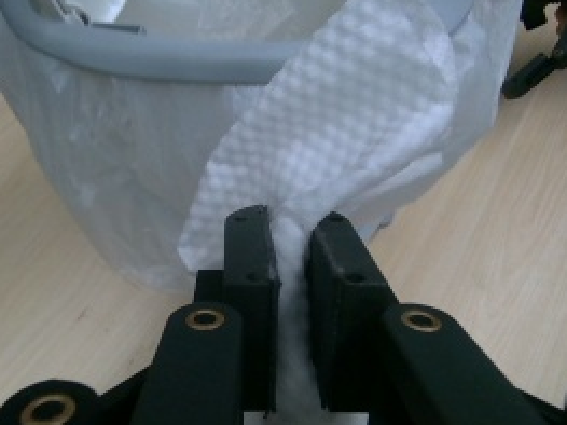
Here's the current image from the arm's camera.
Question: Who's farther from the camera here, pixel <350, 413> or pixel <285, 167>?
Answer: pixel <285, 167>

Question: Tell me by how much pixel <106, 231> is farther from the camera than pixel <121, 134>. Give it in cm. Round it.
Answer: roughly 5 cm

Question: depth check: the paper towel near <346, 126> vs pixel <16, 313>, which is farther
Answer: pixel <16, 313>

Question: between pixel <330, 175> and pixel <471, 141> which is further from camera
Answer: pixel <471, 141>

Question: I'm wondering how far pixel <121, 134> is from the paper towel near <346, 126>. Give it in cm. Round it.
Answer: roughly 12 cm

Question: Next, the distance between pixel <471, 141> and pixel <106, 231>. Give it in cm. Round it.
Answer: roughly 18 cm

